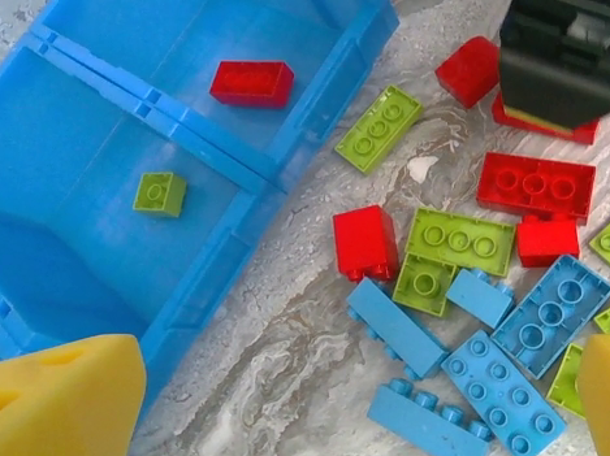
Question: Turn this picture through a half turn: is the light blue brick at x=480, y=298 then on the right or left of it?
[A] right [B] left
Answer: B

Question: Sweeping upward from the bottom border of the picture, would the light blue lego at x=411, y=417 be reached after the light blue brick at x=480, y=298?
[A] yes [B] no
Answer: B

